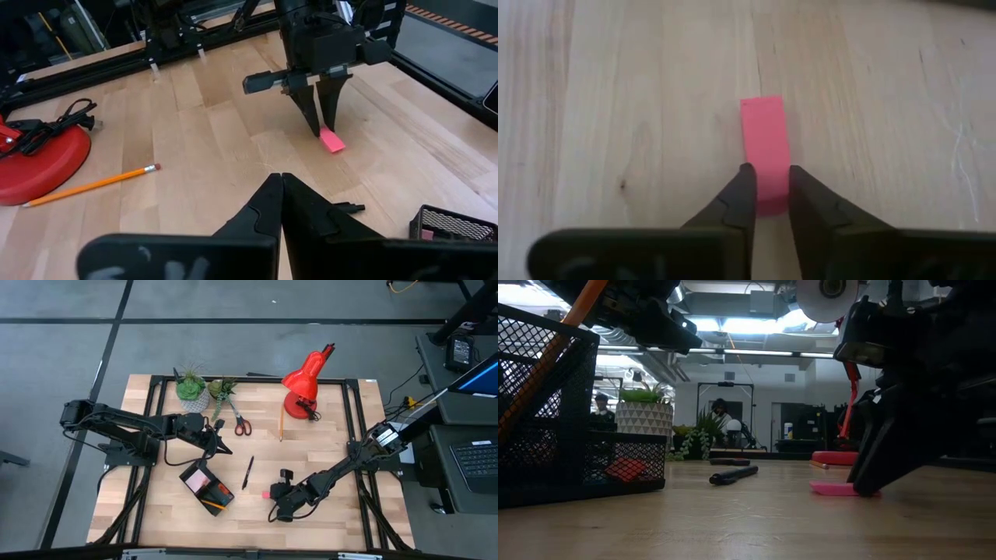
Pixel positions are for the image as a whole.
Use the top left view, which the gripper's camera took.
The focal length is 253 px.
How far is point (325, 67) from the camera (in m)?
0.27
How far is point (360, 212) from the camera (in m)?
0.27
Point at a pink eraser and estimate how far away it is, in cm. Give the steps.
Pixel: (331, 140)
Opposite edges: (320, 129), (340, 150)
Size in the image = sqrt((340 - 320)^2 + (150 - 129)^2) = 29 px
Actual size: about 4.1 cm
Depth = focal length * actual size / size in the image = 253 * 4.1 / 29 = 35.8 cm
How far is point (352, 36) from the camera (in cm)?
25.8
